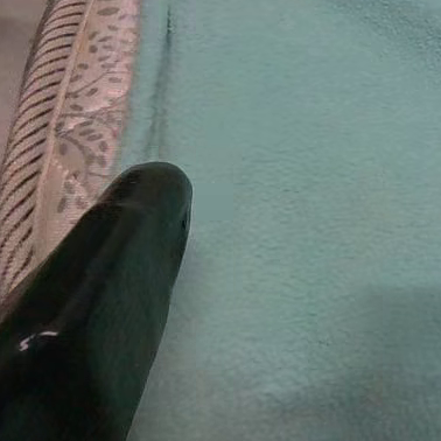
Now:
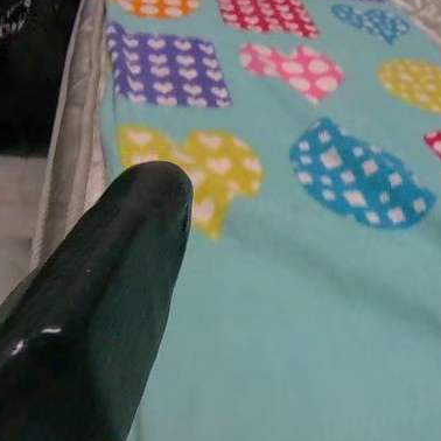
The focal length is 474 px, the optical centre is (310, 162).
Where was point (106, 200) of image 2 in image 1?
on the gripper
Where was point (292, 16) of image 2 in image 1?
out of view
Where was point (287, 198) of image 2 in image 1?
out of view
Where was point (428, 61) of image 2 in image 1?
out of view
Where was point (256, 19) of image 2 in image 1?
out of view
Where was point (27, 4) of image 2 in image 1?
out of view
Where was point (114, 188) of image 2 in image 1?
on the gripper
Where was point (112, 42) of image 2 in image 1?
out of view
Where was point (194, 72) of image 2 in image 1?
out of view
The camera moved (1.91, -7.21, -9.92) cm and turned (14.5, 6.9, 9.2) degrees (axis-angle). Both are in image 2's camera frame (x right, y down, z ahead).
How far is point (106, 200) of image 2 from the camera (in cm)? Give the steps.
Same point in image 1: it moves with the camera, so can't triangulate
Depth ~ 8.3 cm
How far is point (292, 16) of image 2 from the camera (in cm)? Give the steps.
Same point in image 1: out of view, so can't triangulate
Depth ~ 67.3 cm
